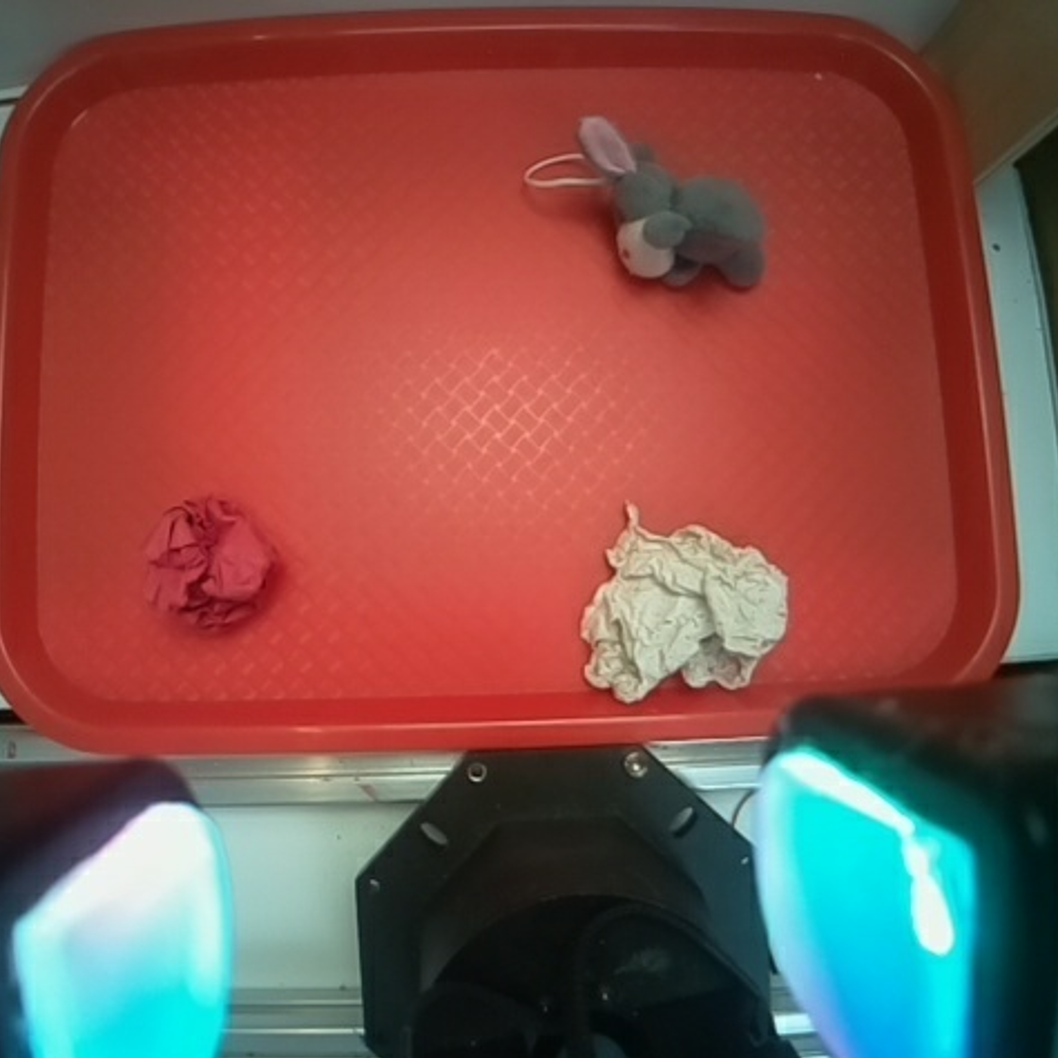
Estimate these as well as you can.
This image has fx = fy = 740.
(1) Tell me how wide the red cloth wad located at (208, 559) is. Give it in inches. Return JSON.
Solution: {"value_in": 2.0}
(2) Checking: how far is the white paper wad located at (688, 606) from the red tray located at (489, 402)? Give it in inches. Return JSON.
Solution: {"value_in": 4.7}
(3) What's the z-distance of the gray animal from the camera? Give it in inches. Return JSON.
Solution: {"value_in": 11.9}
